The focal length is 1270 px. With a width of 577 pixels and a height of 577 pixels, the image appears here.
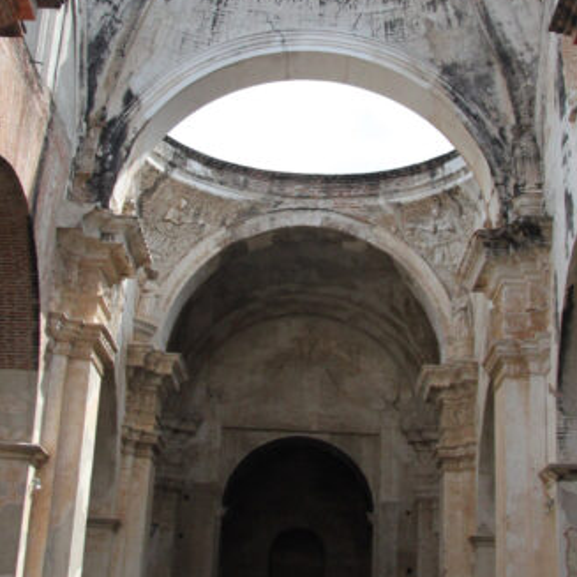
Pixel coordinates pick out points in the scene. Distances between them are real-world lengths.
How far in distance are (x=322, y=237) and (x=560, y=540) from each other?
9969mm

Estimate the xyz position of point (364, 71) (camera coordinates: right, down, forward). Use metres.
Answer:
(0.89, -2.55, 14.80)

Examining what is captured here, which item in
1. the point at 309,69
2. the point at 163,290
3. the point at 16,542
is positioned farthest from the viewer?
the point at 163,290

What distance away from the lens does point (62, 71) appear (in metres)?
12.9

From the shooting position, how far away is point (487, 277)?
13659 mm

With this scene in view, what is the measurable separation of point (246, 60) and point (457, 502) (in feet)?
23.0

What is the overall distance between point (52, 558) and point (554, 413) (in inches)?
199

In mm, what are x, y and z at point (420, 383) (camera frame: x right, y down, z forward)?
(2023, 1448, 19564)

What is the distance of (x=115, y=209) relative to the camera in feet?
45.9

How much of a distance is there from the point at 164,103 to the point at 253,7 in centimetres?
163

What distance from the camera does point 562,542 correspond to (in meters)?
11.7

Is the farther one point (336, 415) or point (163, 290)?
point (336, 415)

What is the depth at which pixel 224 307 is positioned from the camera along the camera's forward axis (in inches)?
889

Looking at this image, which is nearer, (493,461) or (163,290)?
(493,461)

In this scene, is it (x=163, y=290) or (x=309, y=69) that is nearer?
(x=309, y=69)

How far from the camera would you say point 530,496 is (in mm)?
12776

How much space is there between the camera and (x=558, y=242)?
12479mm

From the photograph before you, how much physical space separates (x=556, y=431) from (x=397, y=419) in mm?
11306

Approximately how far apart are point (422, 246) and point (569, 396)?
8.21 metres

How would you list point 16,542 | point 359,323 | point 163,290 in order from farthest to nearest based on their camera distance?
point 359,323 → point 163,290 → point 16,542

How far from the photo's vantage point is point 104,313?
13.7 meters

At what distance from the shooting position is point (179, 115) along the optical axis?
14912mm

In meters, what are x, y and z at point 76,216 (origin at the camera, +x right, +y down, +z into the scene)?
(-2.19, -0.75, 13.23)
